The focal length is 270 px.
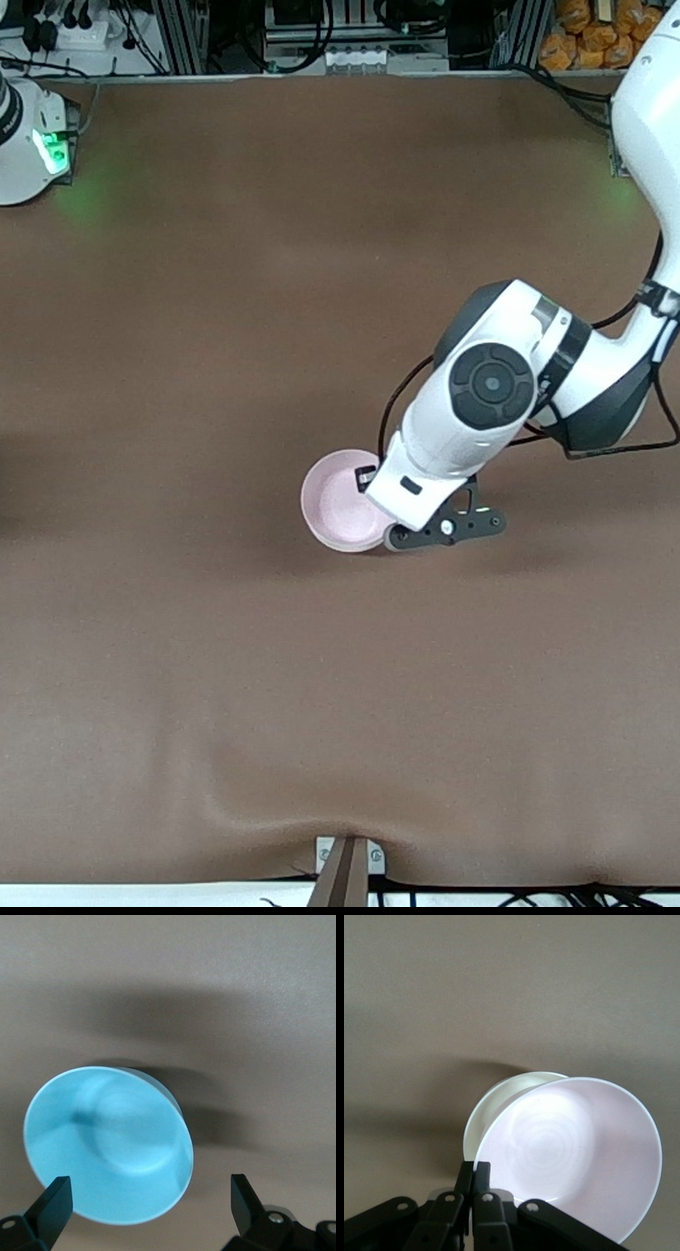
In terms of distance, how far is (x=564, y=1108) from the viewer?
19.3 cm

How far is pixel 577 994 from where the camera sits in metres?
0.24

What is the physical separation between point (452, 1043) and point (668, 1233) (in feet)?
1.03

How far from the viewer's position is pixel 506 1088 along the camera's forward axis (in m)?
0.23

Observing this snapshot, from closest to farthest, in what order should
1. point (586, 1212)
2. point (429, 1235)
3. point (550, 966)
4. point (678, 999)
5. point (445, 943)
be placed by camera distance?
point (429, 1235)
point (586, 1212)
point (445, 943)
point (550, 966)
point (678, 999)

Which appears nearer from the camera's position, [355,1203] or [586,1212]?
[586,1212]

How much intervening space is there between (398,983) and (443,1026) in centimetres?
4.8

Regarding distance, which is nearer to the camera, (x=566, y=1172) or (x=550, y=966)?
(x=566, y=1172)

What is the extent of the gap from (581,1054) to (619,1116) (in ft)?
0.28

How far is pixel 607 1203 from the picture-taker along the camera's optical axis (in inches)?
7.09

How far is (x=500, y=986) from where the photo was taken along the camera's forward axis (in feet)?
0.74

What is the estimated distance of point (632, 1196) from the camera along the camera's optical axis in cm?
17.2

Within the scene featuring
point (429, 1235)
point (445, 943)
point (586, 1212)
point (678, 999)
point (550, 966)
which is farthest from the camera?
point (678, 999)

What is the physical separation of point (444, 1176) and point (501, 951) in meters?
0.20

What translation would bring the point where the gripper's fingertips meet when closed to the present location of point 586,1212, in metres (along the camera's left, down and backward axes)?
(-0.072, 0.023, -0.021)

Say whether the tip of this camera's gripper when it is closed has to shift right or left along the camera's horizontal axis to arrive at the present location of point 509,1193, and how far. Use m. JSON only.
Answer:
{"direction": "right", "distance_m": 0.021}

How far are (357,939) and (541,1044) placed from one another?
0.546 ft

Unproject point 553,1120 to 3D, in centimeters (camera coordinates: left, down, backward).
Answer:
(-2.9, 2.7, -19.5)

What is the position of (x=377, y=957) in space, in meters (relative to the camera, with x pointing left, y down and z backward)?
(0.104, -0.096, -0.201)

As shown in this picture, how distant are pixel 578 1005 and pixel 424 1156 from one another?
0.19m

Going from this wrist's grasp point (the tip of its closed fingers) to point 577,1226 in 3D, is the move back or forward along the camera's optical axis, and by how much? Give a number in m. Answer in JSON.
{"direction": "back", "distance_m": 0.061}

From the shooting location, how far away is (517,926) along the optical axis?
0.22m

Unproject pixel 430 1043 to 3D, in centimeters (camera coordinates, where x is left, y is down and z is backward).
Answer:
(6.8, -3.3, -22.2)

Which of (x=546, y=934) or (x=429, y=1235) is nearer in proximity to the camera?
(x=429, y=1235)

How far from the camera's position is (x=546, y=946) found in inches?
8.90

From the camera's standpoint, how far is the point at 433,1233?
8.8cm

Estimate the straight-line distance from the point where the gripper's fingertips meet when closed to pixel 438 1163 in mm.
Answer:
93
